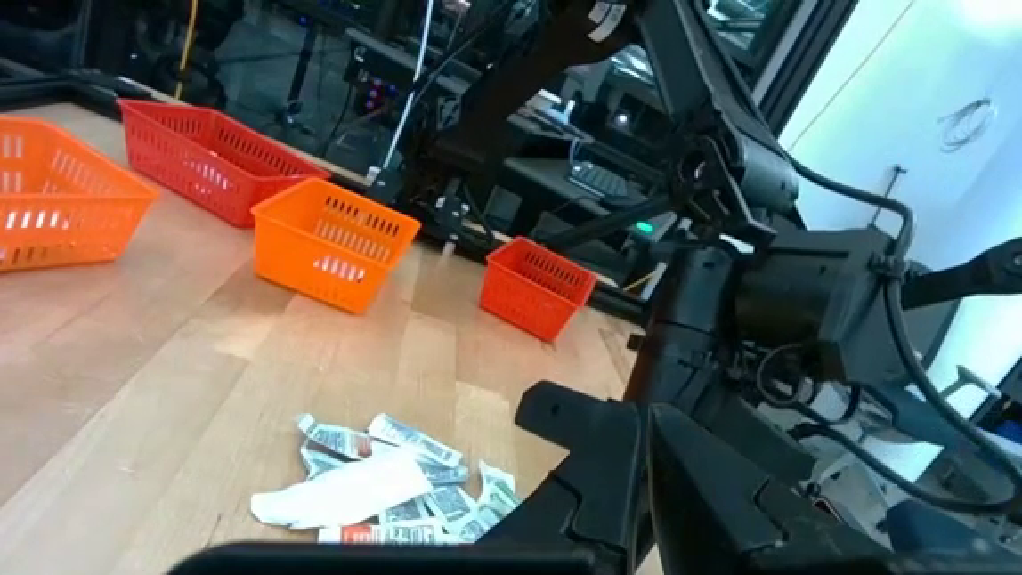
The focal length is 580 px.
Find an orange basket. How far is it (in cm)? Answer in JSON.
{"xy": [330, 248], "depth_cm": 46.3}
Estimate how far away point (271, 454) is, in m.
0.315
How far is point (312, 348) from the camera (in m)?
0.422
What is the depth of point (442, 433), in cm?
40.5
